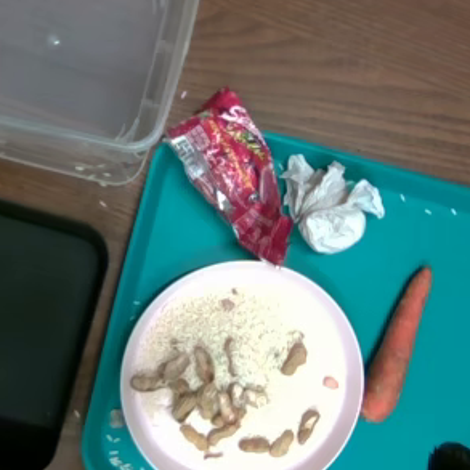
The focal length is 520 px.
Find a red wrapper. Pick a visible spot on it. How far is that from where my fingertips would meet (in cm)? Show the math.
Where the fingertips would meet: pixel (174, 463), depth ≈ 9.5 cm
Red wrapper: pixel (218, 146), depth ≈ 38.4 cm
Ahead = object depth - fingertip depth = 38.4 - 9.5 = 28.9 cm
Right of the fingertips ≈ 3.0 cm
Down from the fingertips ≈ -13.1 cm
Total distance = √(ahead² + right² + down²) = √(28.9² + 3.0² + (-13.1)²) = 31.9 cm
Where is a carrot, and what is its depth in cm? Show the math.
Position in the image: (387, 376)
Edges: (373, 420), (415, 274)
Size in the image = √((415 - 373)² + (420 - 274)²) = 152 px
Physical size ≈ 12.0 cm
Depth = focal length × physical size / size in the image = 520 × 12.0 / 152 = 41.1 cm
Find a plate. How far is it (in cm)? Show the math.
Position in the image: (175, 461)
Edges: (121, 383), (363, 383)
Size in the image = 363 - 121 = 242 px
Physical size ≈ 18.6 cm
Depth = focal length × physical size / size in the image = 520 × 18.6 / 242 = 40.0 cm
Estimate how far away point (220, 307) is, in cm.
40.1
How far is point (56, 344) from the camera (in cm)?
40.4
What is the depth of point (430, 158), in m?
0.427
